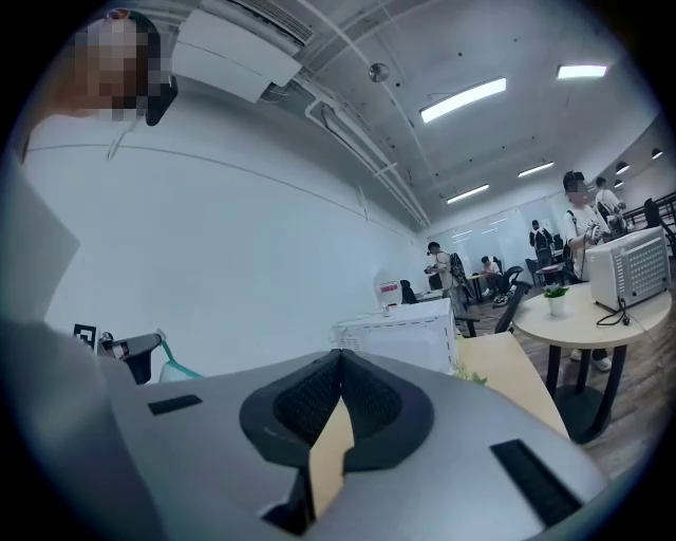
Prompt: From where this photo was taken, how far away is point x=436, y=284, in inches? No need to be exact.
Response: 170 in

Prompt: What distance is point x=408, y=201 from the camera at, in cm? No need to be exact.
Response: 307 cm

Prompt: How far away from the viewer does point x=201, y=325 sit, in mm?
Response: 581 mm

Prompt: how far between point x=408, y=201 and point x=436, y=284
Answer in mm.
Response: 2668 mm

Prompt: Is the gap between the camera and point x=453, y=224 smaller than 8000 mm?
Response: Yes

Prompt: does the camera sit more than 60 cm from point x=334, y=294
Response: Yes

